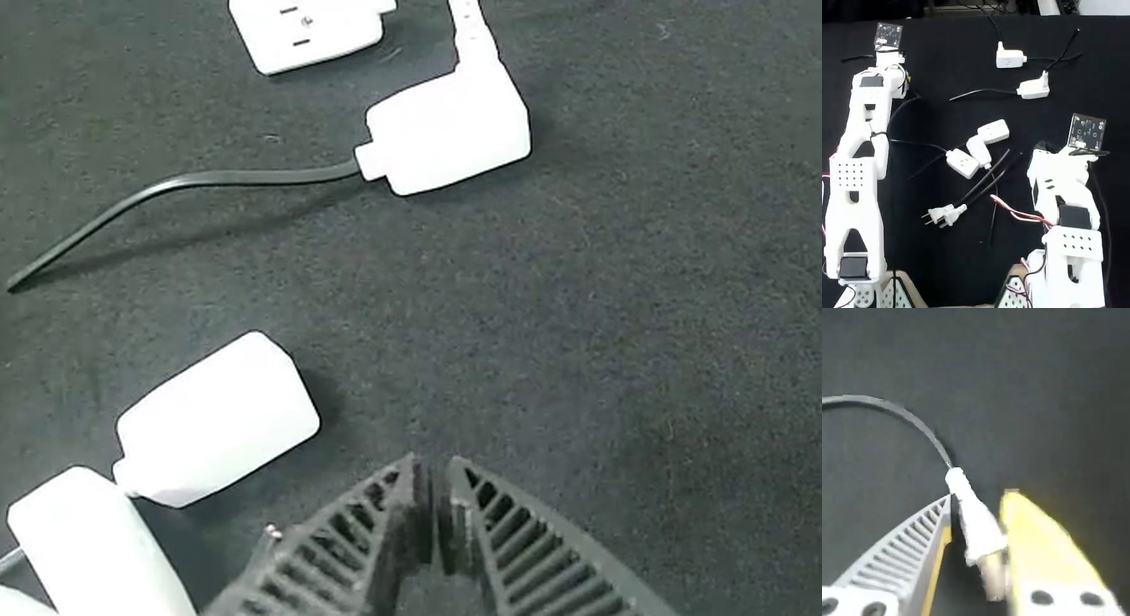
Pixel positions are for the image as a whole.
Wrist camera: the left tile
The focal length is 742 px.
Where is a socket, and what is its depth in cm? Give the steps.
Position in the image: (218, 418)
Edge pixels: (178, 376), (238, 478)
Size in pixels = √((238 - 178)² + (478 - 376)²) = 118 px
Real size ≈ 3.3 cm
Depth = focal length · real size / size in pixels = 742 · 3.3 / 118 = 20.8 cm
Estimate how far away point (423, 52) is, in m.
0.276
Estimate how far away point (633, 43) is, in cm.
26.6
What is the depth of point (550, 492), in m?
0.199
